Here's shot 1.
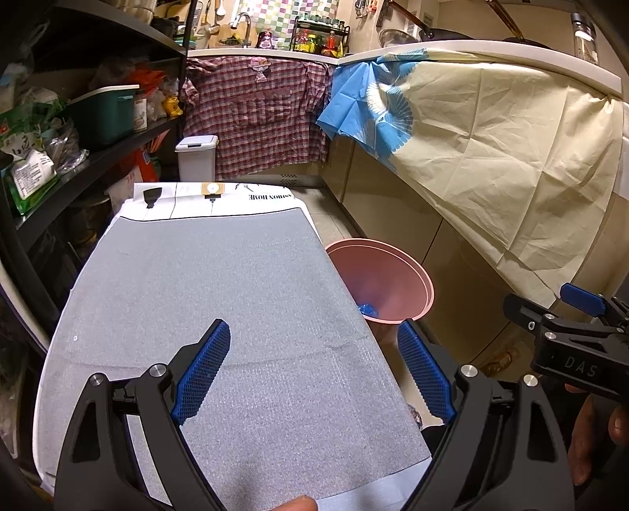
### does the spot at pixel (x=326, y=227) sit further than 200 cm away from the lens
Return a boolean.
False

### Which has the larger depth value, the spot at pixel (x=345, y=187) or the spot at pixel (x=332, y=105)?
The spot at pixel (x=345, y=187)

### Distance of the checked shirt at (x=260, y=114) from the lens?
109.5 cm

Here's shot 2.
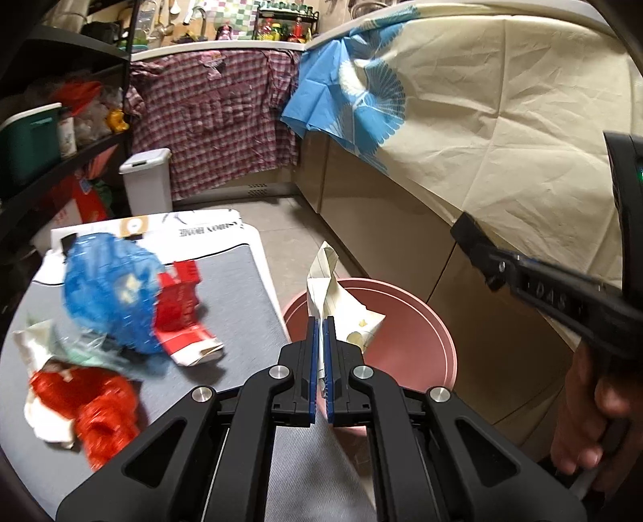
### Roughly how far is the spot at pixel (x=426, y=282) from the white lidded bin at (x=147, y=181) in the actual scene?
99.2 cm

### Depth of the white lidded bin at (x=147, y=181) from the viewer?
74.2 cm

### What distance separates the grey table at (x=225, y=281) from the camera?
29.9 cm

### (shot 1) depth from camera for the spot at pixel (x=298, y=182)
147.7 cm

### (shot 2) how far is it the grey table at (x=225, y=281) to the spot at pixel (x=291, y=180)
104.9 cm

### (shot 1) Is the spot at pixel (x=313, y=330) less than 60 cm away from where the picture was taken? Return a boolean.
True

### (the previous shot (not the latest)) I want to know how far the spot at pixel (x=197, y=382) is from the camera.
7.2 cm

